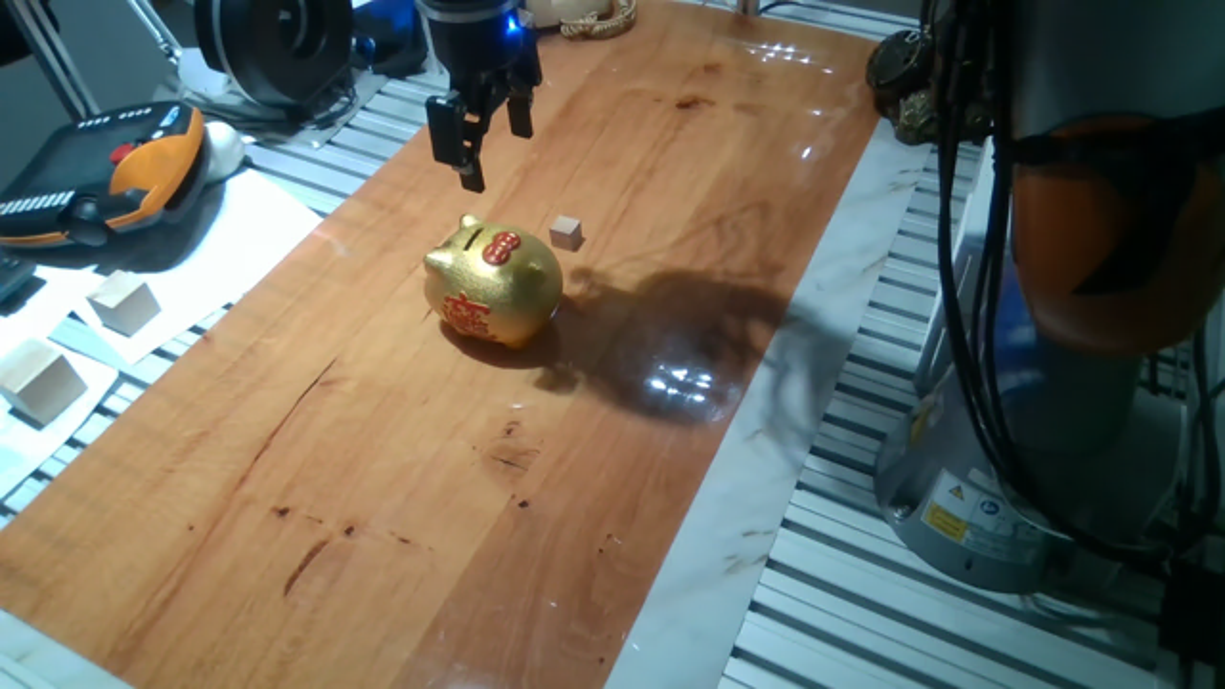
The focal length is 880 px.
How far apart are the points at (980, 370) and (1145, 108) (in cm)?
27.1
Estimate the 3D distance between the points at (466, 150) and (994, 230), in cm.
43.8
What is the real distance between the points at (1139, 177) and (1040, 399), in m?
0.236
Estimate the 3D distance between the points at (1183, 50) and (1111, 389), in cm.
20.1
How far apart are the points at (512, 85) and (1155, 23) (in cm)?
50.2
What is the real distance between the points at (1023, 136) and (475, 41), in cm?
41.9
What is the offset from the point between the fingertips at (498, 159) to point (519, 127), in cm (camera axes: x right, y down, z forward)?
1.8, -3.5, 1.7
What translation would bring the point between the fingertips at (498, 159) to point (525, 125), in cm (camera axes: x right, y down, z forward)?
2.4, -3.6, 1.2
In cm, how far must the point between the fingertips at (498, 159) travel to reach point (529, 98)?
6.4
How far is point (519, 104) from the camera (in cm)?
83.5
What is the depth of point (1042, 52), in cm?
47.2
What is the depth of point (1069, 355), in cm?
52.5
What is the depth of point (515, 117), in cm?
84.8
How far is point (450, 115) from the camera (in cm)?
72.3
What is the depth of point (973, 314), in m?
0.702
